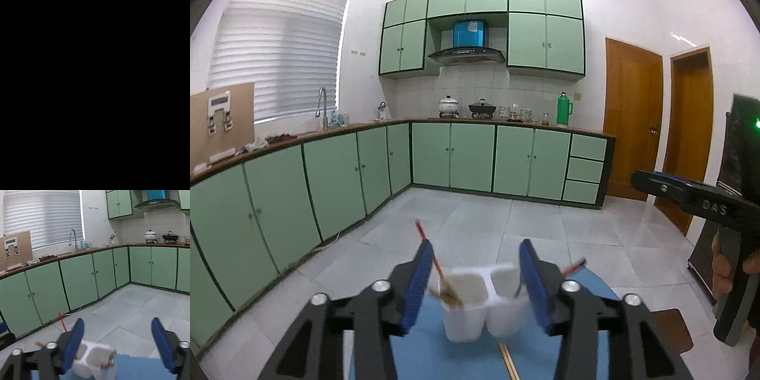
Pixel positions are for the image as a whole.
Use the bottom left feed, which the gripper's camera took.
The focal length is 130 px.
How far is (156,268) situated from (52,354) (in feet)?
7.286

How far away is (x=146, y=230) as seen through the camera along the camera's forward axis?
241.6 centimetres

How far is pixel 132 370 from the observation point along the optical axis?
34.9 centimetres

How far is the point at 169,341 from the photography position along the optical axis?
0.084m

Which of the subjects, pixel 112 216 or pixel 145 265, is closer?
pixel 145 265

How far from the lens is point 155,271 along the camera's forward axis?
2.025 m

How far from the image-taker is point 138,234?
2.609 m

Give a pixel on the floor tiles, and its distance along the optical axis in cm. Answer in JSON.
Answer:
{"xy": [159, 307], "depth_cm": 155.1}

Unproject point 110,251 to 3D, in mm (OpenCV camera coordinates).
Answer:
(234, -543, 2011)

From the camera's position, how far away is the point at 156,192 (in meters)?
1.677

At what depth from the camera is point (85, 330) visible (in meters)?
1.392

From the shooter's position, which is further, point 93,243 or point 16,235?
point 93,243

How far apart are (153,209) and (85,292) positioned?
2029 mm

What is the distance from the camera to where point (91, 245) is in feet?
7.929

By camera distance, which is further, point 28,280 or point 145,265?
point 145,265

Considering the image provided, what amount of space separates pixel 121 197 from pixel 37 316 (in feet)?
8.315

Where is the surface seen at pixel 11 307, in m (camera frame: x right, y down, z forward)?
(-0.940, 0.232, 1.204)

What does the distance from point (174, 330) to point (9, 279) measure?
1804 mm
